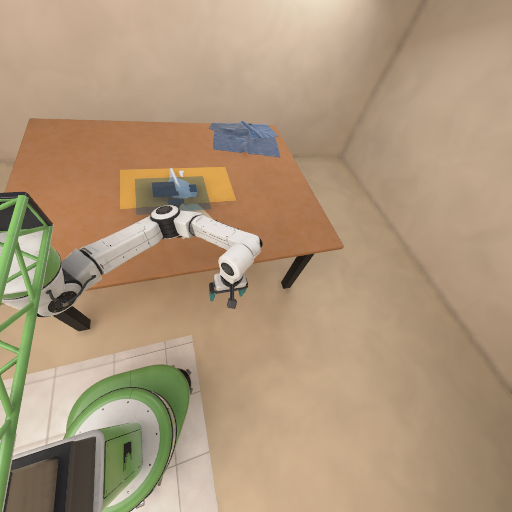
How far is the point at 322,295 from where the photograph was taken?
1.950m

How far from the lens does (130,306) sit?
1.617m

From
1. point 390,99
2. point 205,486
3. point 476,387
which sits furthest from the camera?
point 390,99

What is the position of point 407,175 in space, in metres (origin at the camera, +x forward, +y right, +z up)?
(2.315, 1.515, 0.805)

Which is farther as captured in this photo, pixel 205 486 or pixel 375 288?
pixel 375 288

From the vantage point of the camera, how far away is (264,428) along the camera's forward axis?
54.46 inches

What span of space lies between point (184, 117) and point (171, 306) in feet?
5.777

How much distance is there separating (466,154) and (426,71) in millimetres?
844

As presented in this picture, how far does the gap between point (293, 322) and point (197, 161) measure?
132.4cm

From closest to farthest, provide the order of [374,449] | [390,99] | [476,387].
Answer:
1. [374,449]
2. [476,387]
3. [390,99]

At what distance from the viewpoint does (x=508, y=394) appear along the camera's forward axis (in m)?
1.782

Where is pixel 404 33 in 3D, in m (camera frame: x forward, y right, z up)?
(2.129, 1.365, 2.046)

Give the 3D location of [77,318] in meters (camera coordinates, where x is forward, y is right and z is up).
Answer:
(1.347, -1.039, -0.364)

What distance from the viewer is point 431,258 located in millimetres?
2210

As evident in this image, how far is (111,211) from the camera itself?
1140 mm

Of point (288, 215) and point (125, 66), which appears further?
point (125, 66)

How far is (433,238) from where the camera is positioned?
2166mm

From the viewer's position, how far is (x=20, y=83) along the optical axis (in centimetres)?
168.7

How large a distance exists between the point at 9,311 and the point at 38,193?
0.899 metres

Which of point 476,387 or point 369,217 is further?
point 369,217

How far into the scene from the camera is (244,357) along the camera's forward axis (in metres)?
1.575

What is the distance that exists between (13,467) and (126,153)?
1.428 metres

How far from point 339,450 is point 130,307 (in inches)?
63.51
